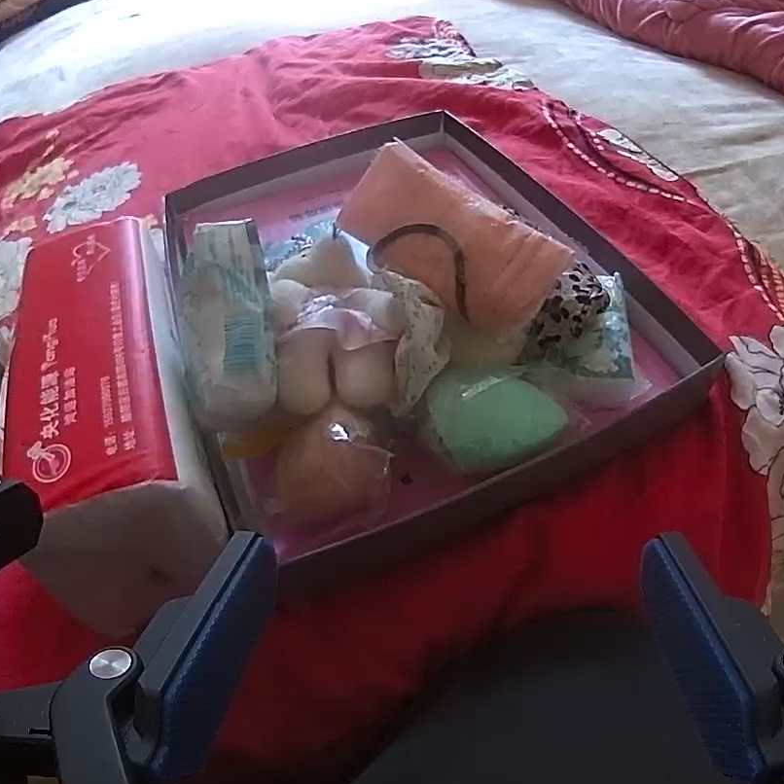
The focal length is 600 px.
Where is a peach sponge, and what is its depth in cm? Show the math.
Location: (330, 466)
Opposite edges: (322, 524), (348, 409)
Span in the image = √((348 − 322)² + (524 − 409)²) = 118 px
Actual span ≈ 4.5 cm
Depth = focal length × actual span ÷ span in the image = 600 × 4.5 ÷ 118 = 22.9 cm
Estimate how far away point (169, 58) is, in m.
0.722
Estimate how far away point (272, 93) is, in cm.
55.5
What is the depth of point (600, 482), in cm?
25.8
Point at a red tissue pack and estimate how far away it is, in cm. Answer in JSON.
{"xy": [86, 357], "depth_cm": 20.3}
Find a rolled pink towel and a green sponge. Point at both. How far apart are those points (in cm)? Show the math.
Rolled pink towel: at (476, 244), depth ≈ 22.4 cm
Green sponge: at (491, 419), depth ≈ 23.0 cm
Gap in the image plane ≈ 6.7 cm
Depth gap = 23.0 − 22.4 = 0.6 cm
Total distance = √(gap in the image plane² + depth gap²) = √(6.7² + 0.6²) = 6.7 cm
